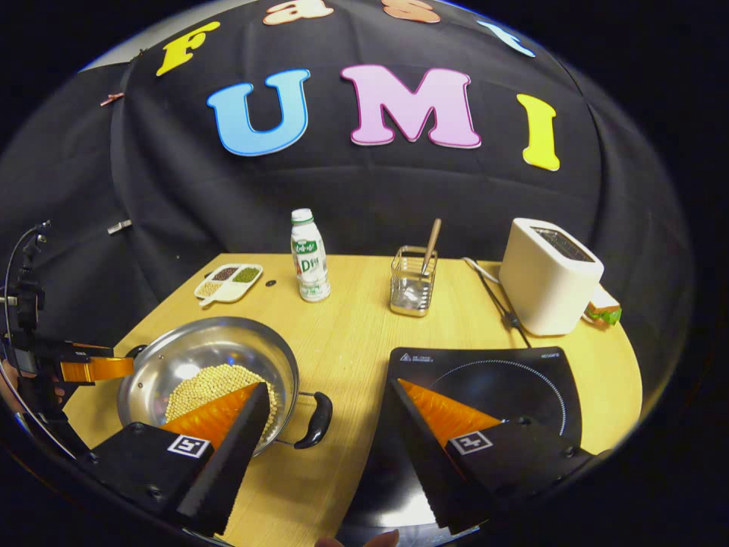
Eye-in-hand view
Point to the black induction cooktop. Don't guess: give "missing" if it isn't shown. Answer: (500, 373)
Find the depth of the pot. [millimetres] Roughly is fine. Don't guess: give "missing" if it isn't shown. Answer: 306
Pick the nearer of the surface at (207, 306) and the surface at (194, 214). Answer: surface at (207, 306)
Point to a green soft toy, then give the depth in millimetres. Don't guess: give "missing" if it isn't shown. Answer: missing
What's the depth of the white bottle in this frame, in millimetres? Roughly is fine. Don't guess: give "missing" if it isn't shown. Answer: 440
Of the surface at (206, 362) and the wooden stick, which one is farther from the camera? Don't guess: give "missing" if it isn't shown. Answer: wooden stick
